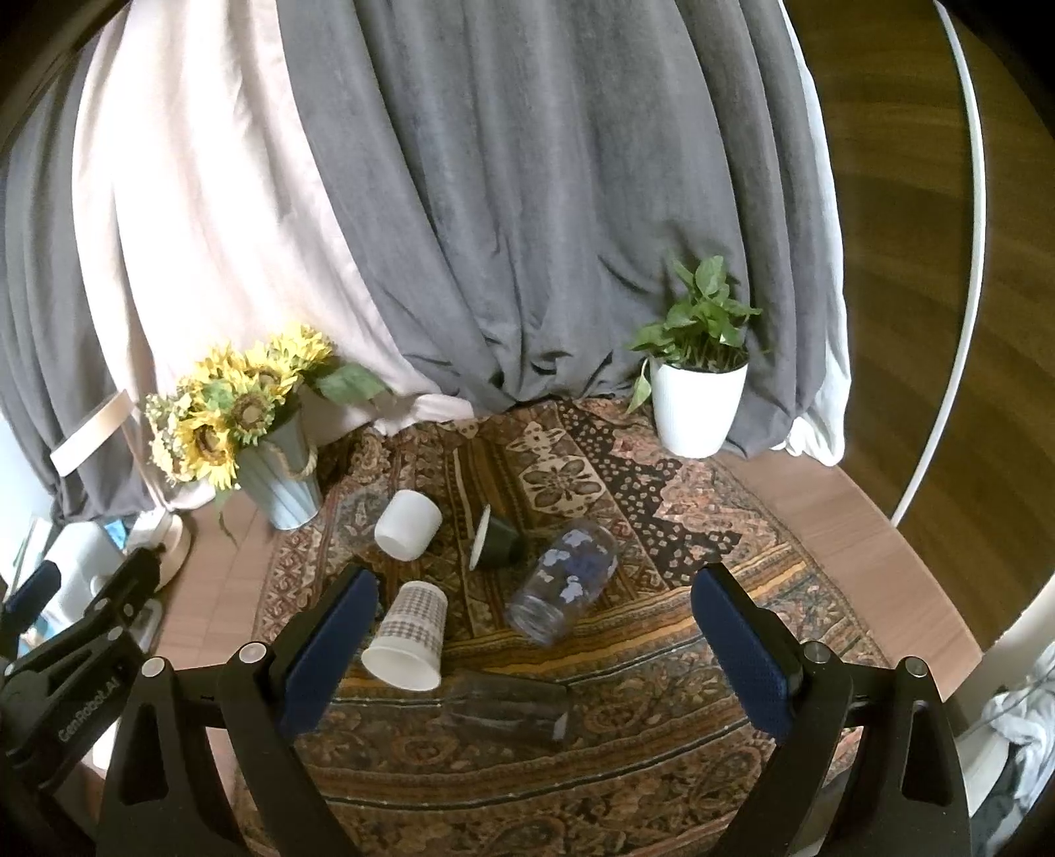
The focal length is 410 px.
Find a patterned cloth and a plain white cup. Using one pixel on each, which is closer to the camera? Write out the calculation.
Patterned cloth: pixel (661, 760), depth ≈ 24.8 cm
Plain white cup: pixel (412, 519), depth ≈ 44.6 cm
Comparison: 24.8 < 44.6
Answer: patterned cloth
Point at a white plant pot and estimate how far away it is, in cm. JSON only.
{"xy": [693, 406], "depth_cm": 50.3}
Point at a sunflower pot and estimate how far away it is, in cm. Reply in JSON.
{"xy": [276, 471], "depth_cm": 45.9}
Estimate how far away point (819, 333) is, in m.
0.431
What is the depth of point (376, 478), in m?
0.606
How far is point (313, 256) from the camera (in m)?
0.455
